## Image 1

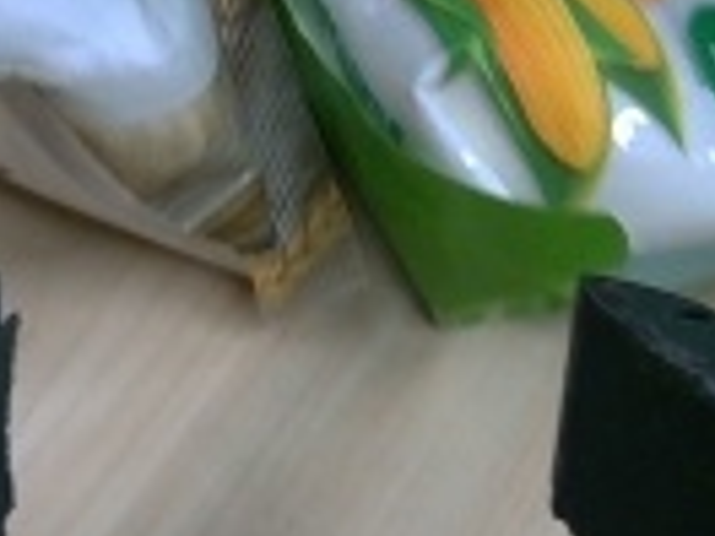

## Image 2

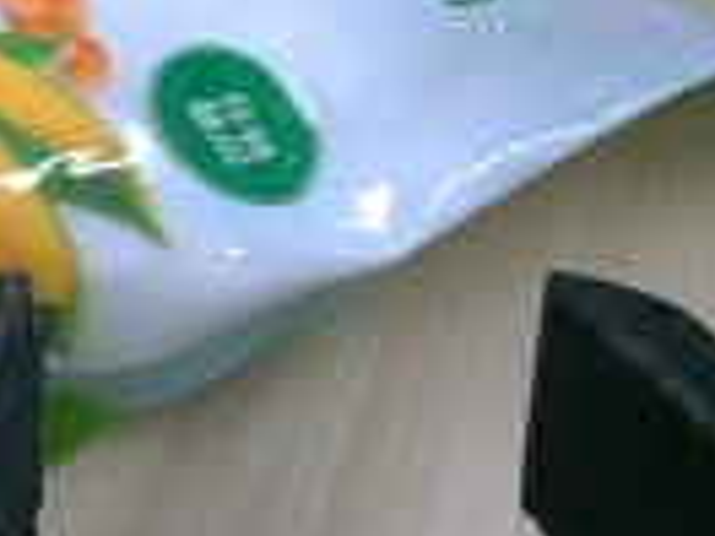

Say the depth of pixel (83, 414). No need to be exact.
Roughly 16 cm.
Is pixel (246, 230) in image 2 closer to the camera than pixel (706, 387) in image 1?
Nope.
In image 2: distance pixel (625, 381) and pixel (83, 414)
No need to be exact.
Roughly 9 cm.
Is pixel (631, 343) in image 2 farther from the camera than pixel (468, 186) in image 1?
Nope.
